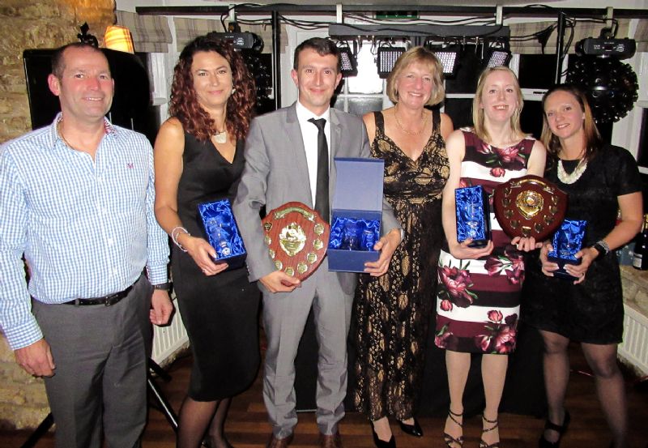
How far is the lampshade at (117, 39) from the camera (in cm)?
271.5
